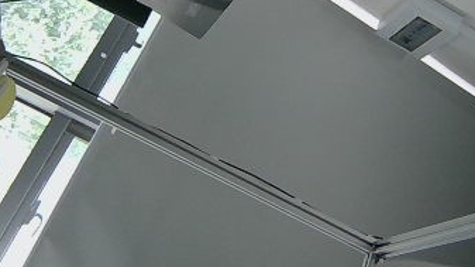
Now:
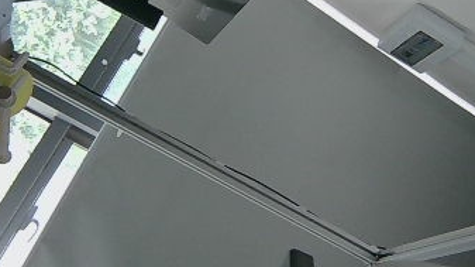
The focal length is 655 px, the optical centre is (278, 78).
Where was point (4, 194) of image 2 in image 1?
[7, 189]
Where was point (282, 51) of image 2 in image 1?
[280, 40]
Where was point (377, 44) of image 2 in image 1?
[378, 30]
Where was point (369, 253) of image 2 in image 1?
[366, 243]
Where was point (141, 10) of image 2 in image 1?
[130, 9]
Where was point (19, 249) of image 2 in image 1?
[22, 243]
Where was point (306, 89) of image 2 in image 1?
[305, 78]
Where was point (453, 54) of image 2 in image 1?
[452, 39]
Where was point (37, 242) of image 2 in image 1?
[40, 236]
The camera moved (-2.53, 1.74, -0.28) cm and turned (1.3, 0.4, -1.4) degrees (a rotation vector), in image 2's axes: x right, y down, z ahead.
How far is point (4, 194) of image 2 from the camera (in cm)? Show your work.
Match in image 1: (7, 189)
Lens distortion: small
Corrected for the turn = (7, 189) rotated by (-1.3, -0.4, 1.4) degrees = (-2, 198)
Shift in x = -2 - 4 = -6 px, too small to triangulate
Depth by eye ≈ 250.4 cm
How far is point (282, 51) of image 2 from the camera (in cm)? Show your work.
Match in image 1: (280, 40)
Lens distortion: small
Corrected for the turn = (280, 40) rotated by (-1.3, -0.4, 1.4) degrees = (276, 55)
Shift in x = 276 - 282 = -6 px, too small to triangulate
Depth by eye ≈ 280.7 cm
